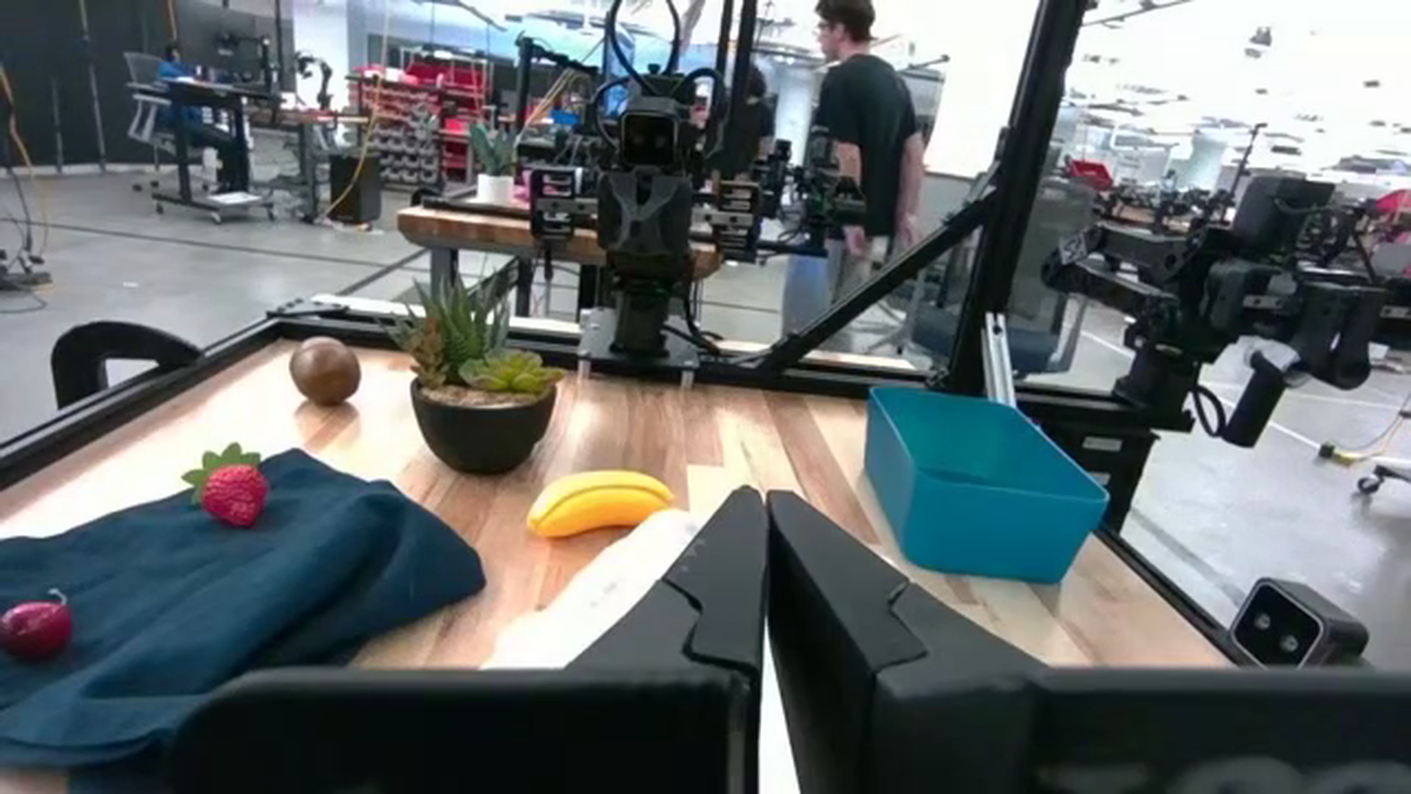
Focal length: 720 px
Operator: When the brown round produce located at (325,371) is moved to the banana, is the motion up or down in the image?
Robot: down
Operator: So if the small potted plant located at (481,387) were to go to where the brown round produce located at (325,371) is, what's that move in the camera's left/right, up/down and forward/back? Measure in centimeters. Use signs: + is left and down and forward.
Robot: 15.4, -1.5, 7.5
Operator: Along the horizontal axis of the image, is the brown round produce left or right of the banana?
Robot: left
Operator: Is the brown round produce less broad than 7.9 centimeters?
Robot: Yes
